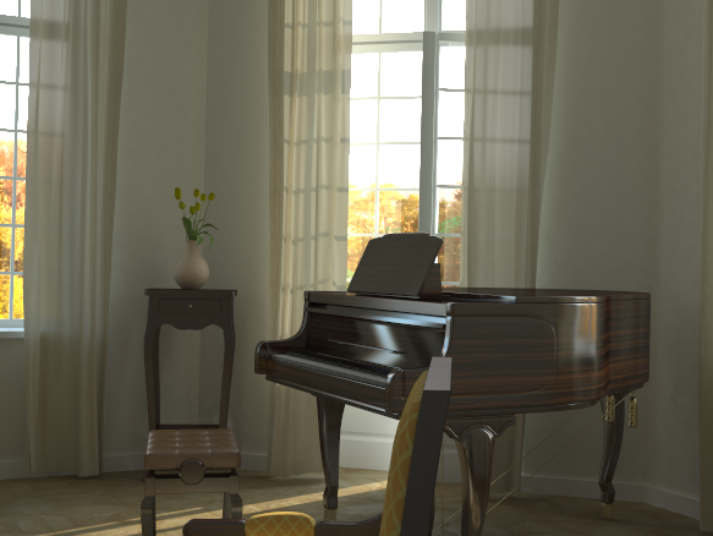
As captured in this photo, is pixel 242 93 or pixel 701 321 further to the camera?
pixel 242 93

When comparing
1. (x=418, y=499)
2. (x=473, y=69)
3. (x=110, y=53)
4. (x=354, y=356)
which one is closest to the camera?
(x=418, y=499)

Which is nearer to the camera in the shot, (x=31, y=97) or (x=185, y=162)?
(x=31, y=97)

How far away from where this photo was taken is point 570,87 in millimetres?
6137

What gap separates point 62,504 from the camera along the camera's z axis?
5.83 m

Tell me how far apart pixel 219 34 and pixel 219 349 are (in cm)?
199

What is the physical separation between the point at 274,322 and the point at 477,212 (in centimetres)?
145

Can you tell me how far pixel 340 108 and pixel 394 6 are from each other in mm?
843

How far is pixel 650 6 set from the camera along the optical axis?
5.98m

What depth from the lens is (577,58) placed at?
6123mm

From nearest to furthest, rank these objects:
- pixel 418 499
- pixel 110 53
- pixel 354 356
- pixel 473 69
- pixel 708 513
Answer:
pixel 418 499 < pixel 354 356 < pixel 708 513 < pixel 473 69 < pixel 110 53

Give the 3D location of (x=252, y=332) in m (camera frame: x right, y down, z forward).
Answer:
(-0.64, 0.40, 6.84)

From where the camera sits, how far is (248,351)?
6.85m

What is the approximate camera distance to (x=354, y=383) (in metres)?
4.35

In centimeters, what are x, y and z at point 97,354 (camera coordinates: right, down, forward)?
(-152, 51, 654)

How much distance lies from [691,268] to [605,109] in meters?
1.05

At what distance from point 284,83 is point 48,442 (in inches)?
99.5

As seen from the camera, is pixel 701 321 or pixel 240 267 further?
pixel 240 267

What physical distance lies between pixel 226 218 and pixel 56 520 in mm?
2204

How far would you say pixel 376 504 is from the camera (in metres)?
5.87

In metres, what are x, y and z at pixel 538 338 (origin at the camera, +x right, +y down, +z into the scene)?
(0.71, 0.28, 4.21)

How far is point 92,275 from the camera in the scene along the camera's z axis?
6499 mm

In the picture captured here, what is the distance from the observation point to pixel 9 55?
6.78 m
